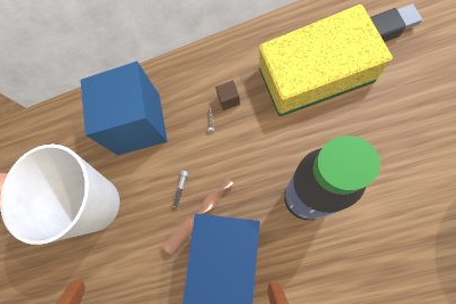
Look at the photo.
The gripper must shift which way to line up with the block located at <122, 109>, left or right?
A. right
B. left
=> B. left
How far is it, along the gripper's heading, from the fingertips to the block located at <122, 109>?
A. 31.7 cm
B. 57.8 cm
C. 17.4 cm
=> C. 17.4 cm
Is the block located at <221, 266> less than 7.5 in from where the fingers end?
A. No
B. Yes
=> B. Yes
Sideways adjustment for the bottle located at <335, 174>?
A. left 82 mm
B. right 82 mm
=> B. right 82 mm
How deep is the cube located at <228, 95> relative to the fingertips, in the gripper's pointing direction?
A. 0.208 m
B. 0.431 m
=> A. 0.208 m
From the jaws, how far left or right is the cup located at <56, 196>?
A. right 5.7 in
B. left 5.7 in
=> B. left 5.7 in
